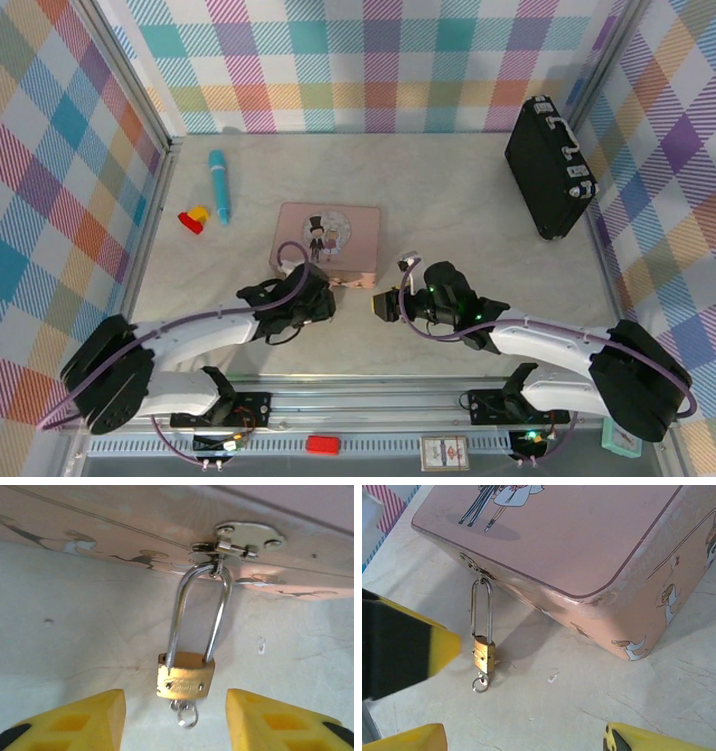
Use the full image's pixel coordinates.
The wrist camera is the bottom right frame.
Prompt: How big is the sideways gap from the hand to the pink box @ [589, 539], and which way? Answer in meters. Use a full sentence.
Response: The left/right gap between the gripper fingers and the pink box @ [589, 539] measures 0.031 meters to the right.

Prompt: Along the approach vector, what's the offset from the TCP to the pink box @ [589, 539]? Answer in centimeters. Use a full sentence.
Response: Only counting the approach direction, the pink box @ [589, 539] is forward of the fingertip plane by 6.3 centimeters.

